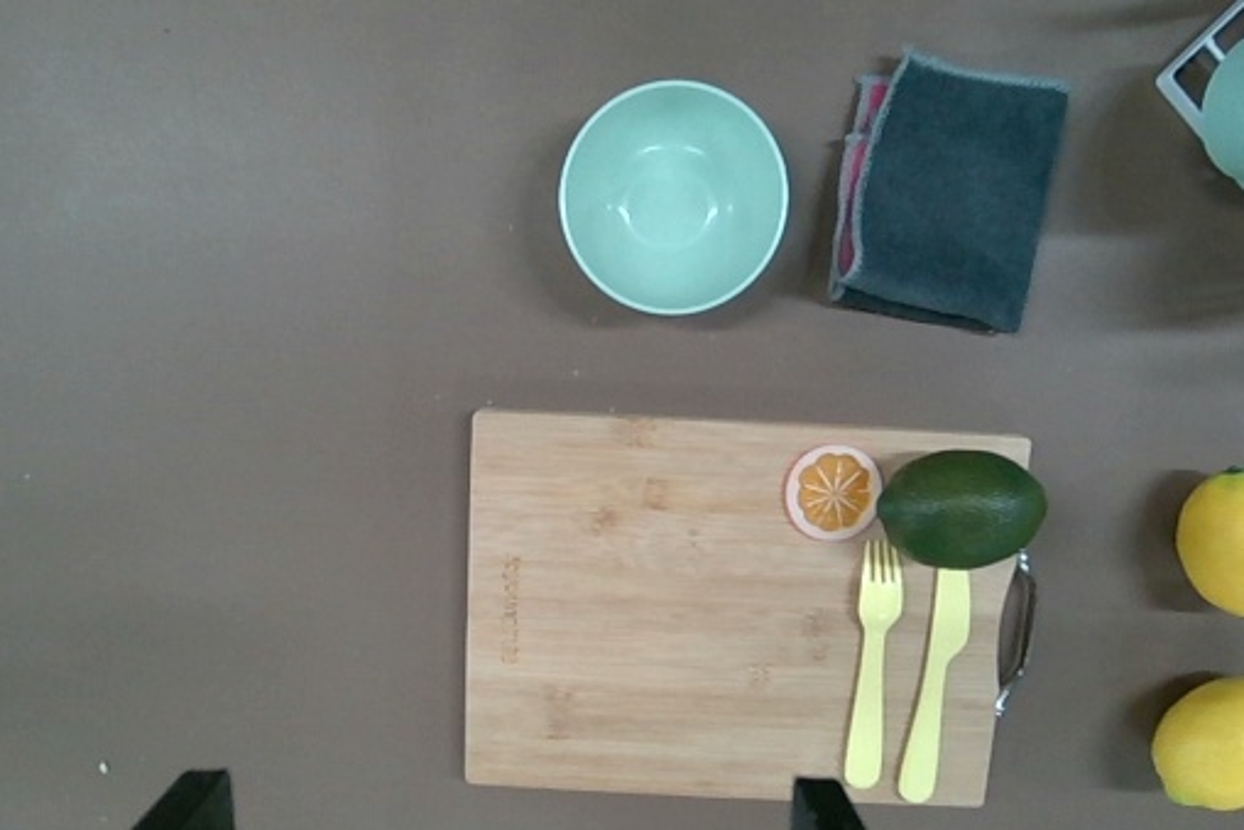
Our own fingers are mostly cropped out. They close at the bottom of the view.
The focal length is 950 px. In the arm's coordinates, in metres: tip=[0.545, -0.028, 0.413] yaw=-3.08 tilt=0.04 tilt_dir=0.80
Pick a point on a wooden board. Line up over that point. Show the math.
Wooden board: pixel (652, 610)
Spot straight below the gripper: (580, 457)
Offset right in the image ≈ 0.041 m
Offset up in the image ≈ -0.095 m
Image right, in the arm's axes = (cos(yaw), sin(yaw)) = (cos(-3.08), sin(-3.08)) = (-0.998, -0.062)
Image up, in the arm's axes = (-sin(yaw), cos(yaw)) = (0.062, -0.998)
Move = offset right · image right + offset up · image up = 0.041 · (-0.998, -0.062) + (-0.095) · (0.062, -0.998) = (-0.047, 0.092) m
Goal = tip + move = (0.545, -0.028) + (-0.047, 0.092) = (0.498, 0.064) m
Distance to move = √((-0.047)² + 0.092²) = 0.103 m
Lined up to begin with (within 0.02 m)? 0.103 ≥ 0.02, so no
